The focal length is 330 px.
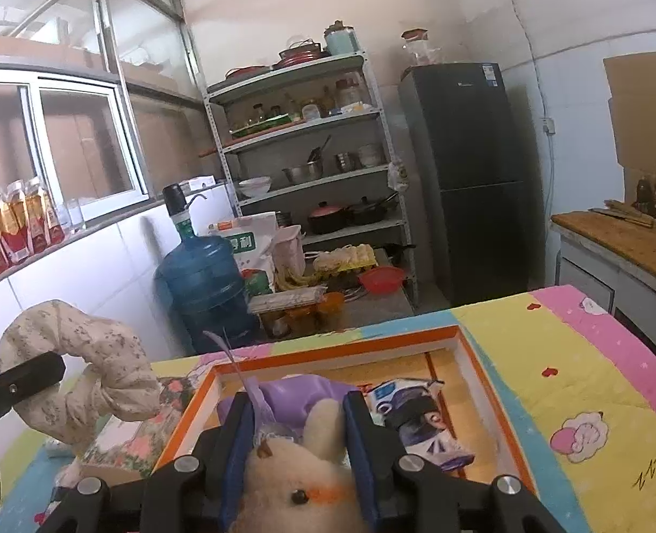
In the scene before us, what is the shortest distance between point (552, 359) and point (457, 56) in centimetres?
242.7

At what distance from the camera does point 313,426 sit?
0.105 meters

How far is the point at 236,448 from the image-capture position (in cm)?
8.1

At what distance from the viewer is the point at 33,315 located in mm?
140

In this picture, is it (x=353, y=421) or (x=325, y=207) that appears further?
(x=325, y=207)

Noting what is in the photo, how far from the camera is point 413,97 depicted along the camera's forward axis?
66.21 inches

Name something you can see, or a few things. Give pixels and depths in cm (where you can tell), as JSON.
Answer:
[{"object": "blue-and-white packet", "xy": [417, 417], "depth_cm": 22.7}, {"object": "orange-rimmed box", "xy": [481, 369], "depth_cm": 26.7}, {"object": "colourful mat", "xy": [599, 413]}, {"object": "cream plush toy", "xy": [298, 509], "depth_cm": 7.4}]

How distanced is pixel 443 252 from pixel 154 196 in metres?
1.602

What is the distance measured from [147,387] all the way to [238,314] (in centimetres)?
95.2

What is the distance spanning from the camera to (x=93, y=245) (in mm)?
732

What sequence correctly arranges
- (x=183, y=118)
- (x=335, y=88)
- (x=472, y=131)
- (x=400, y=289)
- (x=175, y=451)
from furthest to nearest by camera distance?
(x=335, y=88) → (x=183, y=118) → (x=472, y=131) → (x=400, y=289) → (x=175, y=451)

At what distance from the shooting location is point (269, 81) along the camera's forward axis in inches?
71.35

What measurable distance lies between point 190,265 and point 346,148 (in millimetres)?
1524

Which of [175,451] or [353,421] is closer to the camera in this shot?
[353,421]

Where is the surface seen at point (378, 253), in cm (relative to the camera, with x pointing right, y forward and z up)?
(25.0, 163.5, 6.7)

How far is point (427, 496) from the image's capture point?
0.203 ft

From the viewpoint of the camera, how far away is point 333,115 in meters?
1.908

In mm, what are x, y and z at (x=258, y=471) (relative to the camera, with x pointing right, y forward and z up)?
(-20, 82, -60)
